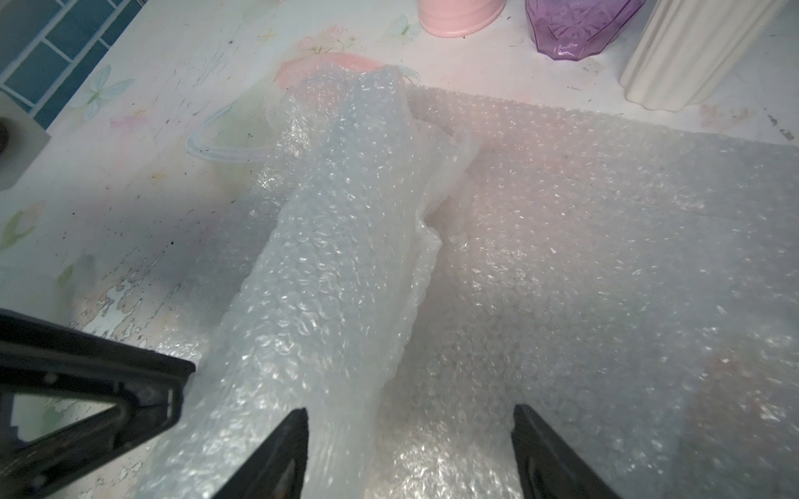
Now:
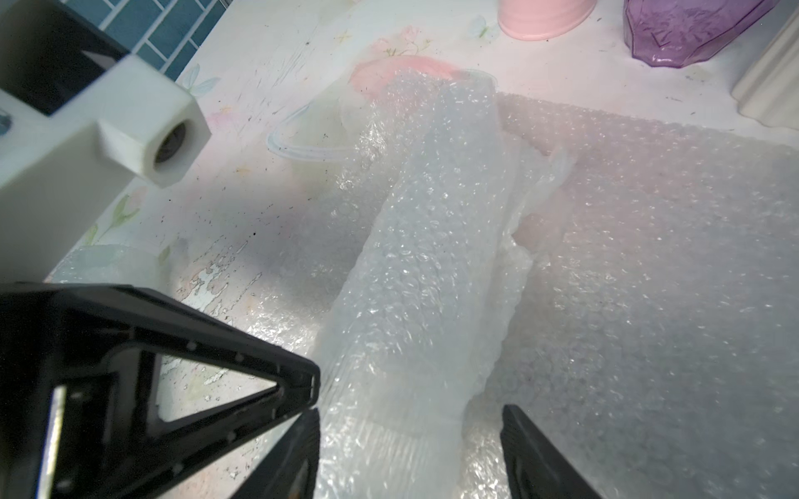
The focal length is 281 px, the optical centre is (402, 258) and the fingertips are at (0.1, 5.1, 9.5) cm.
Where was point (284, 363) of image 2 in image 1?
[125, 380]
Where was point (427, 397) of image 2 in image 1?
[325, 388]
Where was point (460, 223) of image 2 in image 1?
[362, 207]
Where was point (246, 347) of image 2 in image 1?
[61, 364]
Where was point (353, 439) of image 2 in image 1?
[235, 443]
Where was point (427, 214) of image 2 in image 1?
[327, 200]
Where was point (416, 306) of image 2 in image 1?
[312, 294]
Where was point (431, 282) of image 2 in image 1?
[330, 267]
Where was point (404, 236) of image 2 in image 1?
[303, 223]
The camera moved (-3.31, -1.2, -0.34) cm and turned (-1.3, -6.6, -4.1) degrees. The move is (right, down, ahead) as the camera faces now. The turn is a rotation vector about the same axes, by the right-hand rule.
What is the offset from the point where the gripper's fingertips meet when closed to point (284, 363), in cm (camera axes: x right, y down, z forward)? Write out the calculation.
Match in image 1: (125, 380)
Lens distortion: small
Corrected for the turn = (125, 380) rotated by (1.3, 6.6, 4.1) degrees = (178, 344)
Parallax in x = 178 - 284 = -106 px
Pixels from centre = 178 - 402 = -224 px
Depth = (focal length × move right - pixels from centre × move ahead) / parallax = (281 × (-3.31) - (-224) × (-0.34)) / (-106) = (-930.11 - 76.16) / (-106) = -1006.27 / (-106) = 9.5 cm
Right of the camera ≈ -4.0 cm
Down from the camera ≈ 3.3 cm
From the fingertips = (right, down, depth) - fingertips = (-4.0, 3.3, 9.5) - (0.1, 5.1, 9.5) = (-4.1, -1.8, 0.0) cm
If I closed now, would that point be between the fingertips? maybe
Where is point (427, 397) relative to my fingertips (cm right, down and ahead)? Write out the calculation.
Match in image 1: (325, 388)
Lens distortion: small
Corrected for the turn = (325, 388) rotated by (1.3, 6.6, 4.1) degrees = (351, 373)
Parallax in x = 351 - 427 = -76 px
Pixels from centre = 351 - 402 = -51 px
Depth = (focal length × move right - pixels from centre × move ahead) / parallax = (281 × (-3.31) - (-51) × (-0.34)) / (-76) = (-930.11 - 17.34) / (-76) = -947.45 / (-76) = 12.5 cm
Right of the camera ≈ 1.1 cm
Down from the camera ≈ 5.8 cm
From the fingertips = (right, down, depth) - fingertips = (1.1, 5.8, 12.5) - (0.1, 5.1, 9.5) = (1.0, 0.7, 3.0) cm
If I closed now, would that point be between the fingertips? no
